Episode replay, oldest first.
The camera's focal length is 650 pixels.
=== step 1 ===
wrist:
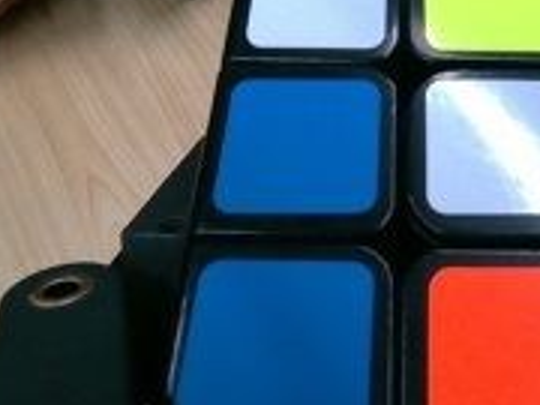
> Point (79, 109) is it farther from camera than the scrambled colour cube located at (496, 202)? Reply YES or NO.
YES
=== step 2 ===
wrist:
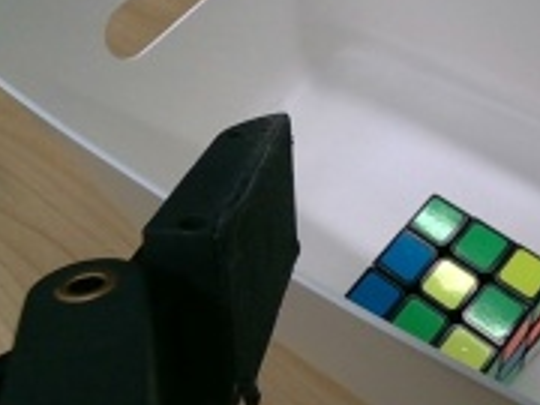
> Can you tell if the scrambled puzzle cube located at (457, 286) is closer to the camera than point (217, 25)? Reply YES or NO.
YES
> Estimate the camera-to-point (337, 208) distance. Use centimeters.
32.4 cm
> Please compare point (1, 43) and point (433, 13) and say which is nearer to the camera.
point (1, 43)
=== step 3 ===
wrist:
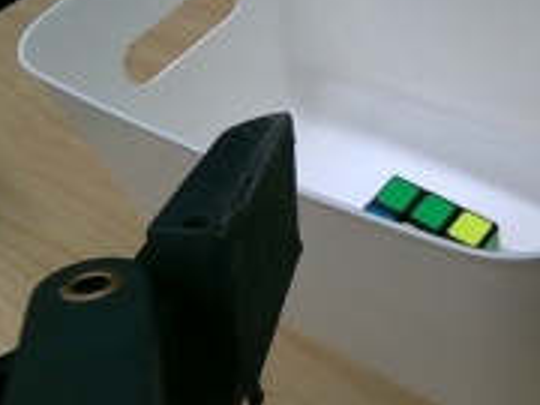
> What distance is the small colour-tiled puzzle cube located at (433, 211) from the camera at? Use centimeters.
27.9 cm
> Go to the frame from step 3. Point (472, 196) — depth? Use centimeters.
34.9 cm
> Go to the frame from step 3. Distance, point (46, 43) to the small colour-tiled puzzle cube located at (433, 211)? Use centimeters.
18.3 cm
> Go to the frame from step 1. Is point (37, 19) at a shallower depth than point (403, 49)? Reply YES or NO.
NO
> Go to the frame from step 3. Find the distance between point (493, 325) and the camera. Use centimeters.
18.7 cm
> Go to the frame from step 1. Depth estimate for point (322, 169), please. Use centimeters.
5.7 cm
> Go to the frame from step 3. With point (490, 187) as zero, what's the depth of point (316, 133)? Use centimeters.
6.8 cm
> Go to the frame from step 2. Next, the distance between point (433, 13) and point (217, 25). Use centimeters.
10.5 cm
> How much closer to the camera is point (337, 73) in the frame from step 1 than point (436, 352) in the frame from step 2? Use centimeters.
6.7 cm
